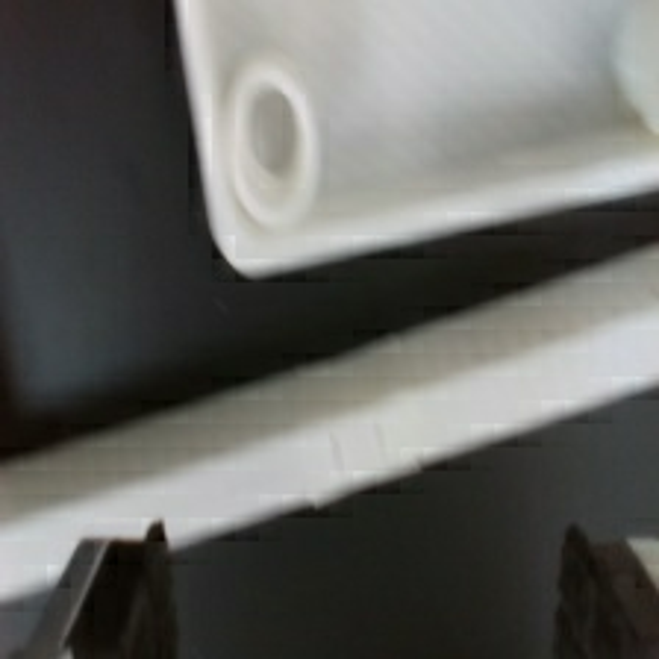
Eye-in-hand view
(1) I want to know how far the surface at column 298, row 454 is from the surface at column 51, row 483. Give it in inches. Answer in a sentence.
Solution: The surface at column 298, row 454 and the surface at column 51, row 483 are 4.6 inches apart.
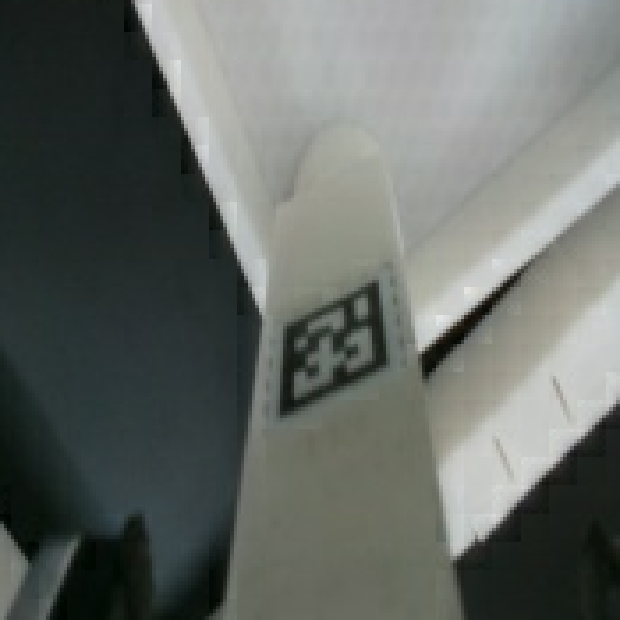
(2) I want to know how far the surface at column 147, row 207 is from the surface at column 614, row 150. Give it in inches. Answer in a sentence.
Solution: The surface at column 147, row 207 and the surface at column 614, row 150 are 5.6 inches apart.
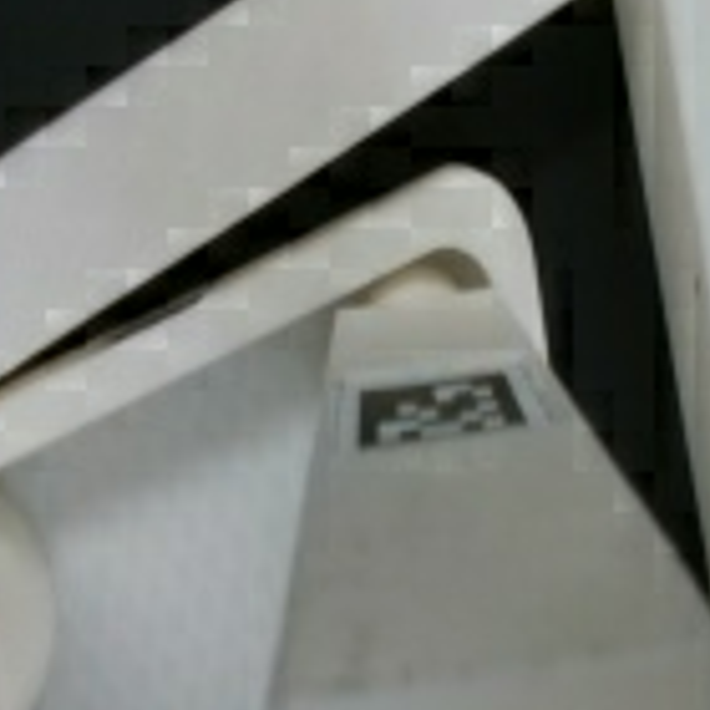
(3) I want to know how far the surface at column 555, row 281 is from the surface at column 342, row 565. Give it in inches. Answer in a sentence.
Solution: The surface at column 555, row 281 and the surface at column 342, row 565 are 4.9 inches apart.
